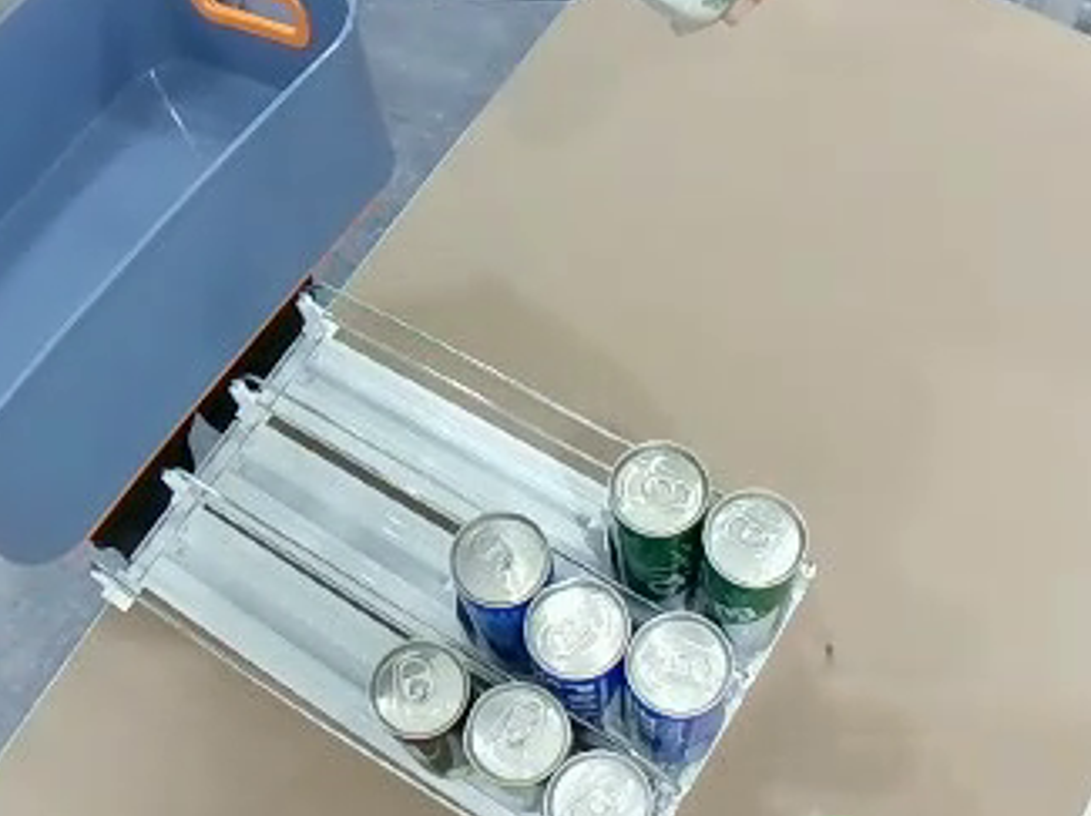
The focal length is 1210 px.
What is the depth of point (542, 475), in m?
0.76
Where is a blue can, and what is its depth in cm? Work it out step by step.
Location: (575, 619)
Edges: (529, 643), (622, 657)
Size in pixels = √((622 - 529)² + (657 - 643)²) = 94 px
Physical size ≈ 4.5 cm
Distance from the camera = focal length · physical size / size in pixels = 1210 · 4.5 / 94 = 57.9 cm
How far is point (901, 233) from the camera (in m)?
0.80
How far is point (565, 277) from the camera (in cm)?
82.0
